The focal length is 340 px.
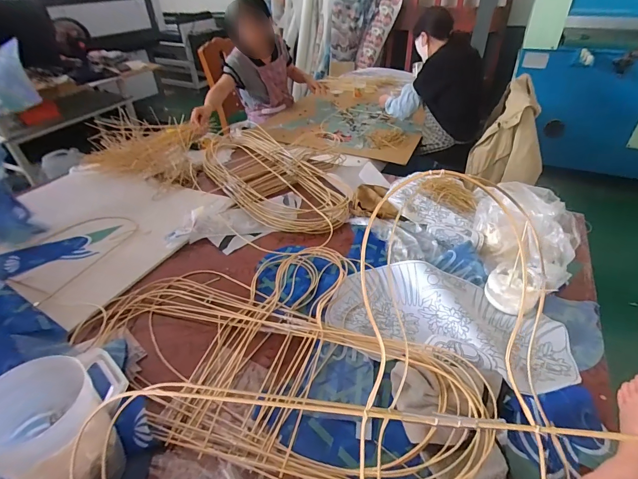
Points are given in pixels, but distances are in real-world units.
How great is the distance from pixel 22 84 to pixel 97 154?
545mm

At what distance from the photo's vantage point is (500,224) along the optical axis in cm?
86.6

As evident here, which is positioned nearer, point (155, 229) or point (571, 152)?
point (155, 229)

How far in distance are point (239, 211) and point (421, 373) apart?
76.0 centimetres

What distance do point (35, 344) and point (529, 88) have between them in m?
1.93

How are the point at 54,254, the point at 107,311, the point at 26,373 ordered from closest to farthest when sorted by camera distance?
the point at 26,373
the point at 107,311
the point at 54,254

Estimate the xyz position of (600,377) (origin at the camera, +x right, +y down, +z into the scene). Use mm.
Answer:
(551, 270, 653)

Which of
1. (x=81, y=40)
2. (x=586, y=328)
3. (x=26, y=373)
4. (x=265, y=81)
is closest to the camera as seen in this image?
(x=26, y=373)

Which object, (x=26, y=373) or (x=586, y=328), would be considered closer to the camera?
(x=26, y=373)

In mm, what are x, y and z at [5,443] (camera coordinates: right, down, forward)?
(-435, 283, 503)

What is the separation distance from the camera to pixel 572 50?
1950mm

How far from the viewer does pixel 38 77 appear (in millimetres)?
2058

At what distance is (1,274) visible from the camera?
0.94 metres

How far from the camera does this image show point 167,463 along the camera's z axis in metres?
0.59

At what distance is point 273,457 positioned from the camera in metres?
0.56

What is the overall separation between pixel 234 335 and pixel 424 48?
1.56m

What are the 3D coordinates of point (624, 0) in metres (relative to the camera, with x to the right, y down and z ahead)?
(1.616, -1.263, 1.722)

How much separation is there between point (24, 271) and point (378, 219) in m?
1.02

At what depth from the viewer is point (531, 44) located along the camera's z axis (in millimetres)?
2057

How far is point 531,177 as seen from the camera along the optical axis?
147.1cm

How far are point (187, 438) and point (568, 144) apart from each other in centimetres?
277.5

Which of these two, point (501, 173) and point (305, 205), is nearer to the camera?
point (305, 205)

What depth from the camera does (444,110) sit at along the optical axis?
162.8 cm
